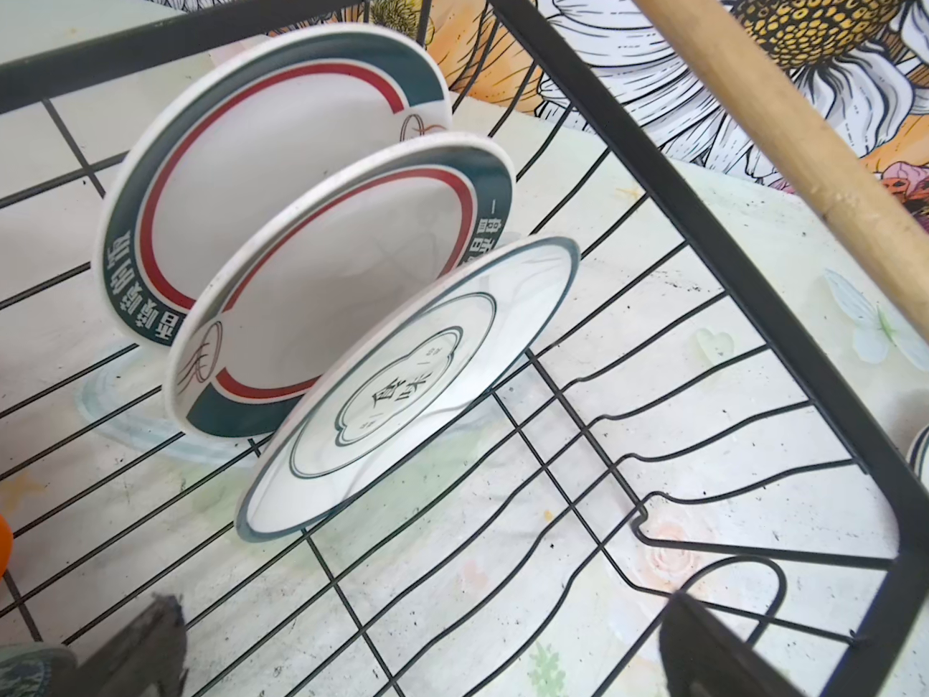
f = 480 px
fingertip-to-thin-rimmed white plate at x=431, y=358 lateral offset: 0.5 cm right
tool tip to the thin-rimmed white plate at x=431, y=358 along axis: 12.9 cm
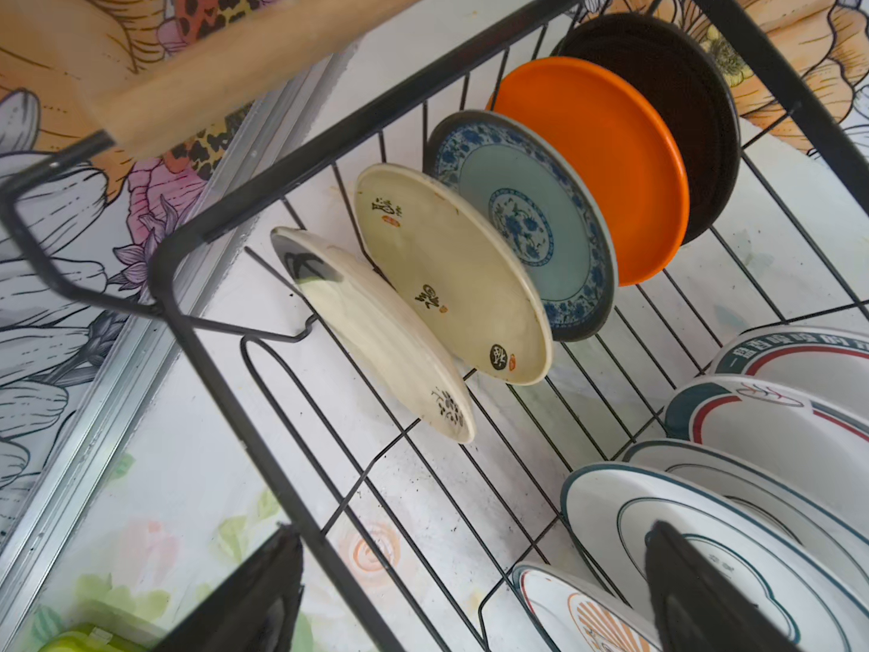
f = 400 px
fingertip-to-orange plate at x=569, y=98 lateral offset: 5.5 cm right
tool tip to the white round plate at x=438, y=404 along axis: 11.0 cm
